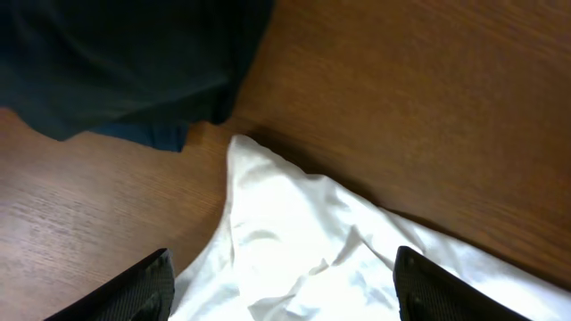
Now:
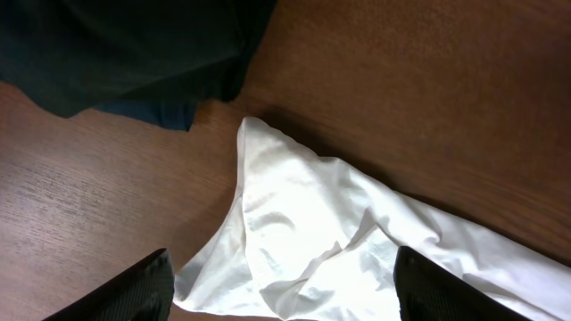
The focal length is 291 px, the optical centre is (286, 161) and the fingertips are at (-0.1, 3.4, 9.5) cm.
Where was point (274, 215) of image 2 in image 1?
[263, 231]
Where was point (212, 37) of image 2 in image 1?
[202, 67]
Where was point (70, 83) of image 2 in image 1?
[67, 109]
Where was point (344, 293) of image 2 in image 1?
[331, 309]
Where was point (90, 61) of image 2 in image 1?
[86, 89]
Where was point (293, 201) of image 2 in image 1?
[281, 217]
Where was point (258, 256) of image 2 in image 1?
[246, 271]
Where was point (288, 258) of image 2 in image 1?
[276, 273]
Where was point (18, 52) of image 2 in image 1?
[17, 81]
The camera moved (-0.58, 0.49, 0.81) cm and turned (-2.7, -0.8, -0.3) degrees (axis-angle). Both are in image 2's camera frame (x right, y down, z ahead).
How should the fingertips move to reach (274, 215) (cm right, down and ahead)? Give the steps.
Same point in image 1: (263, 231)
Lens distortion: small
Corrected for the turn = (263, 231) rotated by (2.7, 0.8, 0.3) degrees = (267, 216)
Shift in x = 267 - 274 = -7 px, too small to triangulate
Depth ≈ 23.8 cm
Right of the camera = (x - centre x) × depth / focal length = (274 - 286) × 23.8 / 291 = -1.0 cm
Down from the camera = (y - centre y) × depth / focal length = (215 - 161) × 23.8 / 291 = 4.4 cm
From the fingertips = (right, down, depth) - fingertips = (-1.0, 4.4, 23.8) - (-0.1, 3.4, 9.5) = (-0.9, 1.0, 14.3) cm
Between the fingers? no
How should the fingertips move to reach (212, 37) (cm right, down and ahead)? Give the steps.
Same point in image 1: (202, 67)
Lens distortion: small
Corrected for the turn = (202, 67) rotated by (2.7, 0.8, 0.3) degrees = (206, 52)
Shift in y = 52 - 37 = 15 px
Pixels from centre = 52 - 161 = -109 px
Depth = (focal length × move down - pixels from centre × move ahead) / shift = (291 × 0.49 - (-109) × 0.81) / 15 = (142.59 - (-88.29)) / 15 = 230.88 / 15 = 15.4 cm
Right of the camera = (x - centre x) × depth / focal length = (212 - 286) × 15.4 / 291 = -3.9 cm
Down from the camera = (y - centre y) × depth / focal length = (37 - 161) × 15.4 / 291 = -6.6 cm
From the fingertips = (right, down, depth) - fingertips = (-3.9, -6.6, 15.4) - (-0.1, 3.4, 9.5) = (-3.8, -10.0, 5.9) cm
Between the fingers? no
